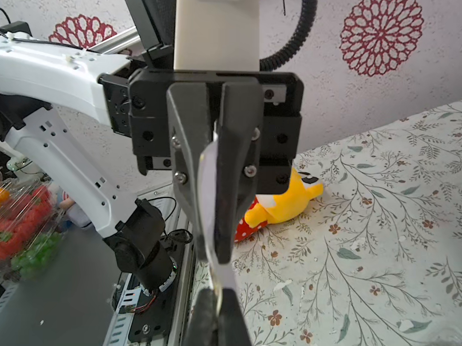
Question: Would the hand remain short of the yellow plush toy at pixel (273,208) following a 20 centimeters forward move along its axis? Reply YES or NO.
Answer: YES

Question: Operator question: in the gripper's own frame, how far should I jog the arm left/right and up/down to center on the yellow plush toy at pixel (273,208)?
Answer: 9.2 centimeters right, then 22.2 centimeters down

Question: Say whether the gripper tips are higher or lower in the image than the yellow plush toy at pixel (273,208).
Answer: lower

